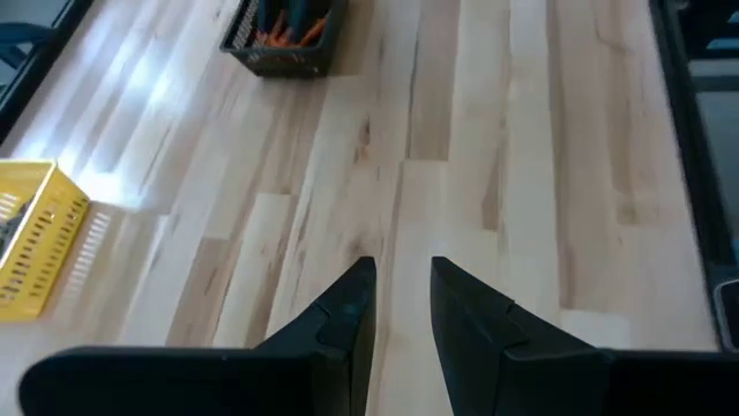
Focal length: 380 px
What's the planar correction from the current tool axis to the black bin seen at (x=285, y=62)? Left 0.101m, then up 0.068m
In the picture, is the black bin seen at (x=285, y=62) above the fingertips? Yes
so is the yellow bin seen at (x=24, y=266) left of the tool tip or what Yes
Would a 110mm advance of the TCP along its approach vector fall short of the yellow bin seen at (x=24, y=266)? Yes
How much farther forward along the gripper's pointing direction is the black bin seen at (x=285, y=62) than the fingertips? 0.319m
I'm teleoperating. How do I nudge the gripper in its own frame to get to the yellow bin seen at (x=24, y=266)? Left 0.317m, then down 0.102m, then forward 0.193m
